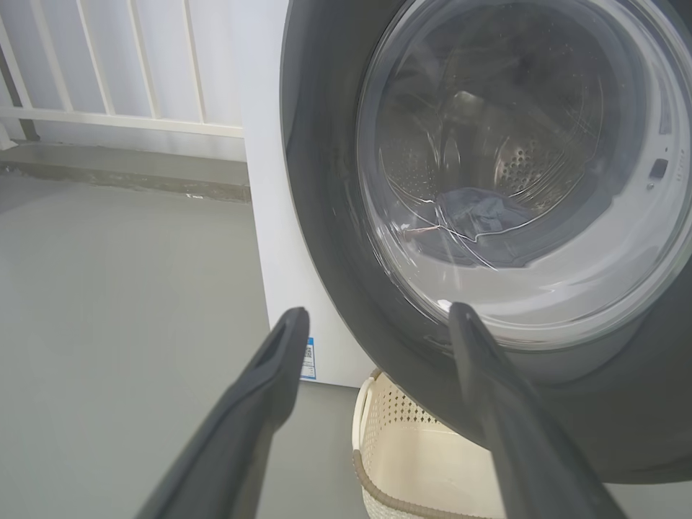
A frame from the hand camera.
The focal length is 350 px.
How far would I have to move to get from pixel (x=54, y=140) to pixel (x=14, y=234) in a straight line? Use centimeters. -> 54.7 cm
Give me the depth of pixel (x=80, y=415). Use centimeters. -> 62.2 cm
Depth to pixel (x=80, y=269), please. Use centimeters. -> 97.1 cm
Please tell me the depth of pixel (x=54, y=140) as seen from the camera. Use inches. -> 57.9 in
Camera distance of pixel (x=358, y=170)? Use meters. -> 0.411 m
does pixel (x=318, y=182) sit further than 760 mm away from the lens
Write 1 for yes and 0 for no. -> 0
